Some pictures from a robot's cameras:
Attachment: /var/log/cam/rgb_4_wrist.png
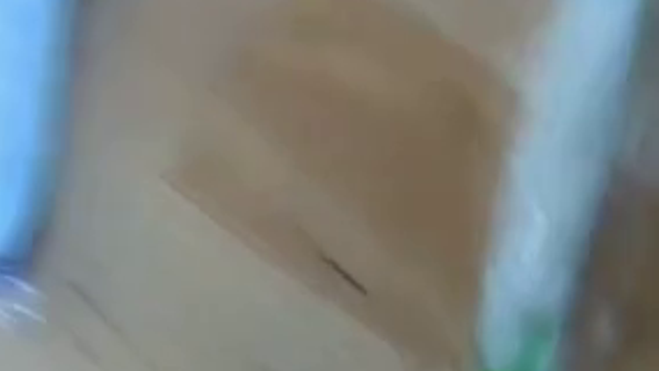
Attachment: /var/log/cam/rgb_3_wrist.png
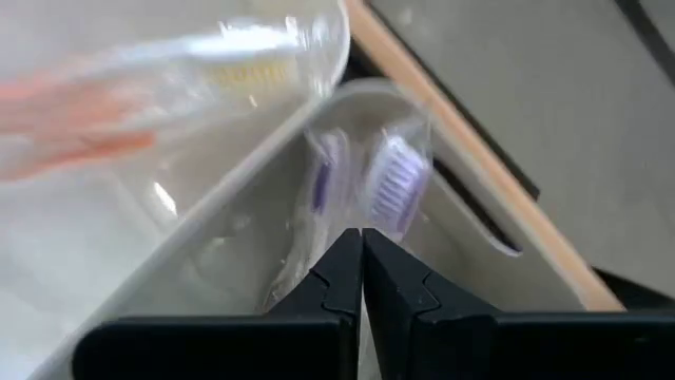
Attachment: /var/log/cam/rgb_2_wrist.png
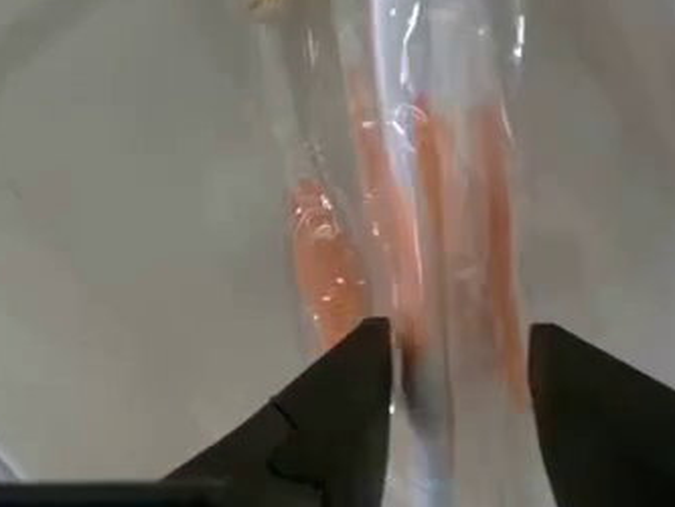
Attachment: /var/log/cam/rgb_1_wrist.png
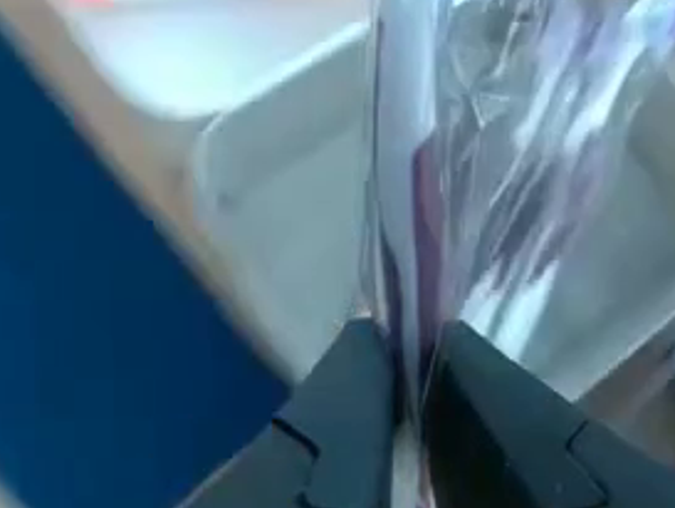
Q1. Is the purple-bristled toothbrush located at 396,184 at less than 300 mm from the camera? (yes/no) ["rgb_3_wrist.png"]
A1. yes

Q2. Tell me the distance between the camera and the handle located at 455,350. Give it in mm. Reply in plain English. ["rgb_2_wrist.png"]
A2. About 119 mm from the camera.

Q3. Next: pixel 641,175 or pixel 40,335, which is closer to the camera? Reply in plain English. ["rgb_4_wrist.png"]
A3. Pixel 641,175 is nearer the lens.

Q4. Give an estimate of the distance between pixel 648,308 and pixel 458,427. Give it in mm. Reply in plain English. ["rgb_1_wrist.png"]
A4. They're about 234 mm apart.

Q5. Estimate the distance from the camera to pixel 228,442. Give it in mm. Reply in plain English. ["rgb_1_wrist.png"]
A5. Pixel 228,442 sits about 292 mm away.

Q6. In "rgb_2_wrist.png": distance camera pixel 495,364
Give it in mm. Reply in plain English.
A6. Roughly 121 mm.

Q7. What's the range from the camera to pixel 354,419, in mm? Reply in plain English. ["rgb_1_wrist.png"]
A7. I'd estimate 76 mm.

